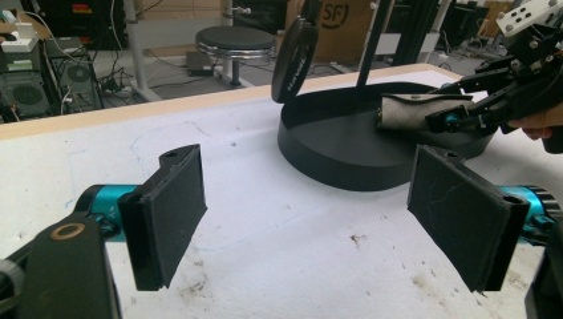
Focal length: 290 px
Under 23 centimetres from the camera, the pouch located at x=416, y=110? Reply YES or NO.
NO
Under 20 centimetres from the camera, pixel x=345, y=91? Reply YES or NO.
NO
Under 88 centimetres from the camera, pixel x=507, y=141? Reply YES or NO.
YES
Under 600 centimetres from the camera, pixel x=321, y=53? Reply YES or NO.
YES
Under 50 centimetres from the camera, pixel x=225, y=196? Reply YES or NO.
YES
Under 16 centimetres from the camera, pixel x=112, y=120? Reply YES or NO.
NO
